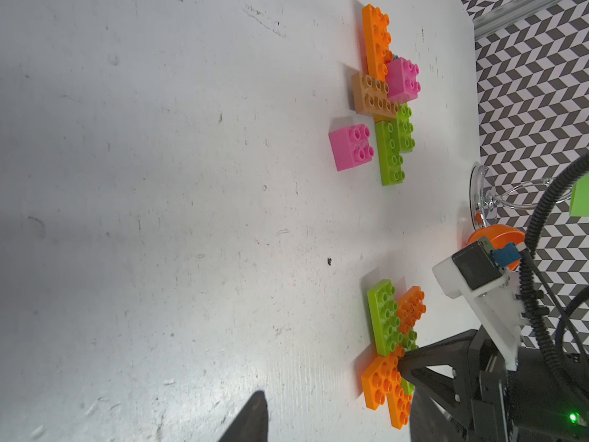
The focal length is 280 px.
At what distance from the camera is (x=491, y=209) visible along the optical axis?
56.6cm

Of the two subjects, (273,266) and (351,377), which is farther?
(351,377)

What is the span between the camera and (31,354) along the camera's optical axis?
0.392 feet

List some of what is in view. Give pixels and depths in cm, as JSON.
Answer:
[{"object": "loose pink square", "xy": [350, 147], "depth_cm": 24.2}]

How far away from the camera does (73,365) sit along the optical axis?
0.417ft

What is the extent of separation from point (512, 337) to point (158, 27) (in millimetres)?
295

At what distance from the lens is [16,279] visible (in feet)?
0.391

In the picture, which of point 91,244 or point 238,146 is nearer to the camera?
point 91,244

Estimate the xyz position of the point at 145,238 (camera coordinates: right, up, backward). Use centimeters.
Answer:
(-7.3, -0.9, -14.9)

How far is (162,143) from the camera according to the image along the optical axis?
0.158 metres

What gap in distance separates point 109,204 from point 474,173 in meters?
0.630

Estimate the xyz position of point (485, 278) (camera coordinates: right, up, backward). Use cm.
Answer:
(14.5, -4.1, -19.7)

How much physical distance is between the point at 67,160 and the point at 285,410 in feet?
0.613

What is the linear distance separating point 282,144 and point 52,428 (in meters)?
0.184

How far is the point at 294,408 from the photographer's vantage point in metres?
0.204

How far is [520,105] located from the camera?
0.626 metres

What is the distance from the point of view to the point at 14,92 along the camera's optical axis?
0.124m

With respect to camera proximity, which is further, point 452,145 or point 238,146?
point 452,145
